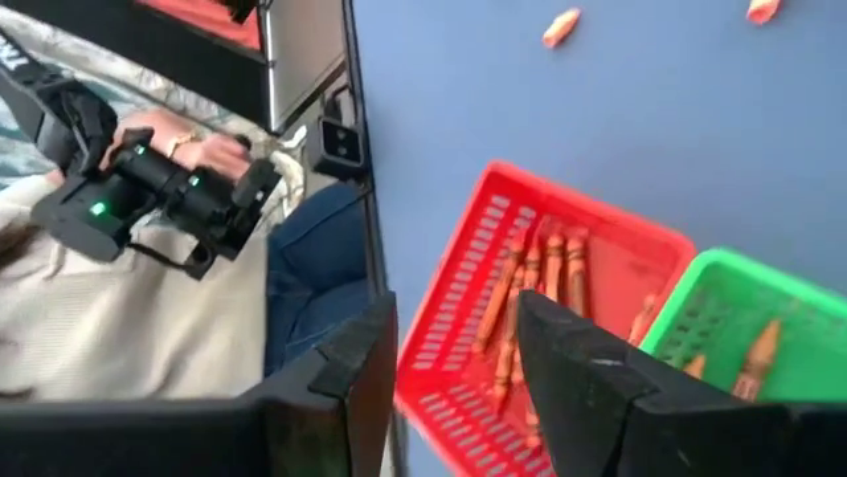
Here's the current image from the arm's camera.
Question: Given that the green tray located at (733, 293) won't move, must the red tray located at (442, 355) go left or right to reach it?
Answer: right

Question: Relative to where the red tray located at (442, 355) is, is the green tray located at (733, 293) farther from the lens or closer to it?
Answer: closer

